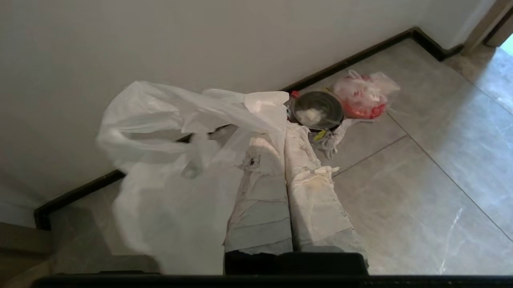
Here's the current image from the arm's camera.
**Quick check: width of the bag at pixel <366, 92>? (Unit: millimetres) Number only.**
148

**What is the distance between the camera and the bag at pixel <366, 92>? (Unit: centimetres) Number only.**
88.1

